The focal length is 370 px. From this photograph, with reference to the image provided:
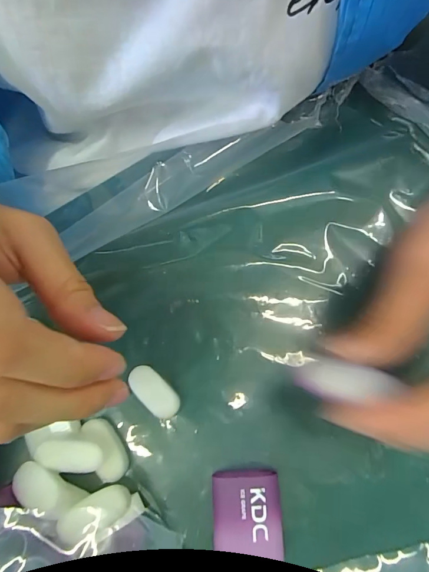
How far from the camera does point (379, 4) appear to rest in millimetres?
156

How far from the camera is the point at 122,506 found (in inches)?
6.97

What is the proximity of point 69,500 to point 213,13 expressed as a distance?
234 mm

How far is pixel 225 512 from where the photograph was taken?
18.5 centimetres

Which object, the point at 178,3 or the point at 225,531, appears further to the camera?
the point at 225,531

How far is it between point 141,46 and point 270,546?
0.825 feet

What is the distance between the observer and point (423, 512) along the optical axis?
0.634 ft

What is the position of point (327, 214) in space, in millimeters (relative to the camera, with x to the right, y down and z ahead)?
(74, -46, 239)

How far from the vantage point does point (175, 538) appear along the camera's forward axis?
7.58 inches

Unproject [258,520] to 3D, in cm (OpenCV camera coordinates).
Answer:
(2.2, 11.6, 18.2)

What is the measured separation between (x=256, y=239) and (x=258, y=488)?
13.8 centimetres

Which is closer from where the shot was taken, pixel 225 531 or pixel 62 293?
pixel 62 293

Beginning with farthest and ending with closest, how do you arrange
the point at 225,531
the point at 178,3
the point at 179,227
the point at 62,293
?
1. the point at 179,227
2. the point at 225,531
3. the point at 178,3
4. the point at 62,293

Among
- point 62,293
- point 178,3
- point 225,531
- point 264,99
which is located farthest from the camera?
point 264,99

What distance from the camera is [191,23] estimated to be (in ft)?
0.544

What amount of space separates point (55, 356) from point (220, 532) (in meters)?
0.133

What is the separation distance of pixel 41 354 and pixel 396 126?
27.0cm

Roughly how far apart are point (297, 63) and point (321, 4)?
26 millimetres

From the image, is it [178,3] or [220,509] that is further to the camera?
[220,509]

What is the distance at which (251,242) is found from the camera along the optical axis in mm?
229

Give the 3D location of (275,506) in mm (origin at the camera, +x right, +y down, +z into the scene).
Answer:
(31, 111, 185)

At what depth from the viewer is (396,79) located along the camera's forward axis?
252 millimetres

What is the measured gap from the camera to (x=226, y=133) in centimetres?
23.7
